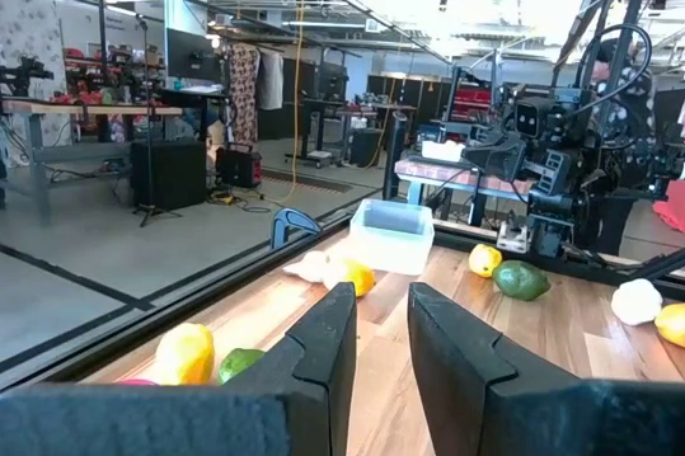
side shift to align with the yellow lemon near 183,362 (millimeters; positive means left): 139
the yellow lemon near 183,362 vert. offset from the gripper's centerline, wrist cam (millimeters; positive means up): -148
the yellow lemon near 183,362 offset from the gripper tips along pointing direction (millimeters): 167
